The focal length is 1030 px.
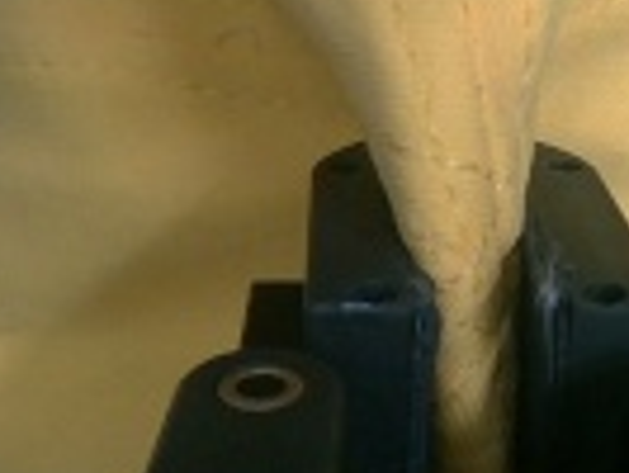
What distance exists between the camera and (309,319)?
81 mm

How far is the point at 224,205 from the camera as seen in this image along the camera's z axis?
13.3 cm

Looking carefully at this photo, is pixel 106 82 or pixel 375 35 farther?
pixel 106 82

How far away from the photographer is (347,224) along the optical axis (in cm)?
9.3

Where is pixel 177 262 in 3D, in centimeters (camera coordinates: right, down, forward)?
(-1.8, 0.3, 13.8)

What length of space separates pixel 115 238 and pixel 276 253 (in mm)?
24

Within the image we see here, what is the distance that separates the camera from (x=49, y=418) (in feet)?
0.508

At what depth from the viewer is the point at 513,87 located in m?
0.093

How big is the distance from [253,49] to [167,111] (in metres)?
0.016

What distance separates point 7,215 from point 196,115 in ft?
0.116

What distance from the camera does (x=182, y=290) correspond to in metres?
0.139

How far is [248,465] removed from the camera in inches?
2.63

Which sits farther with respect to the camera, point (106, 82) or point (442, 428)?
point (106, 82)

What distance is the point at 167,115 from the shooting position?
134 mm

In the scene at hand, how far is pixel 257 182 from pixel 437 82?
1.81 inches

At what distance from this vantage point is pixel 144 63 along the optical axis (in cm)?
13.4

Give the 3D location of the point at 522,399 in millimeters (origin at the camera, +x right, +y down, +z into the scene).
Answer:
(18, 14, 87)

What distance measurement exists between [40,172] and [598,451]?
9.0cm

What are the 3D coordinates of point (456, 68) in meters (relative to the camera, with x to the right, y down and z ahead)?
(0.012, -0.015, 0.089)

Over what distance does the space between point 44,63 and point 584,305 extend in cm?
8.8
